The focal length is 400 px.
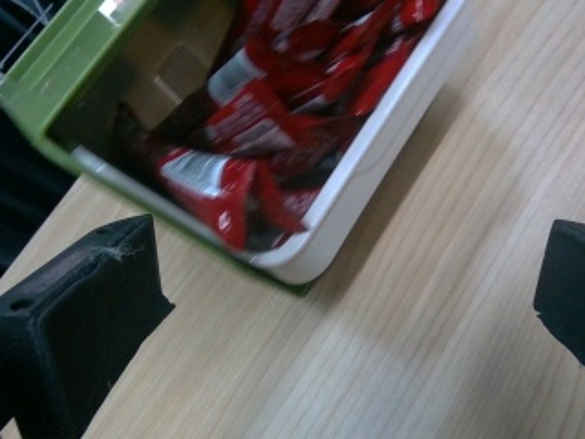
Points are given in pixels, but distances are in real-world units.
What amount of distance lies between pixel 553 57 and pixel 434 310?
0.129 meters

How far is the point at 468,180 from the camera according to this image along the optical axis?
171 millimetres

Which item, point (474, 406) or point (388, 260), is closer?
point (474, 406)

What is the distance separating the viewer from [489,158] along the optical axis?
171mm

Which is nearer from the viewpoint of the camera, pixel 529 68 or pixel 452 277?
pixel 452 277

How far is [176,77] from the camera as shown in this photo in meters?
0.223

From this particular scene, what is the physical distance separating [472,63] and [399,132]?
9.8cm

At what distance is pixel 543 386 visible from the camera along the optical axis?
0.122 metres

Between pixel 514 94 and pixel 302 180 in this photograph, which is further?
pixel 514 94

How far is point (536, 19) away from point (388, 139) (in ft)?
0.415

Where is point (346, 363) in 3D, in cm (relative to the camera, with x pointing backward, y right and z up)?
(-16.5, 2.3, -6.0)

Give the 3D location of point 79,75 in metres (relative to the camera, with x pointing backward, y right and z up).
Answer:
(-0.109, -0.058, 0.039)

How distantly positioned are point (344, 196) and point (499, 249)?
0.068 metres

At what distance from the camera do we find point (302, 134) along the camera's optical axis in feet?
0.449

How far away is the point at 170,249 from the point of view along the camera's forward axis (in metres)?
0.274

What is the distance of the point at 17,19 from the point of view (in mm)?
1363

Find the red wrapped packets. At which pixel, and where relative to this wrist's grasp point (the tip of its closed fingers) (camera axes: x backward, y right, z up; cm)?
[225, 183], offset (-0.7, -3.5, 1.7)

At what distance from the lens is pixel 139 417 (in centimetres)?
21.9
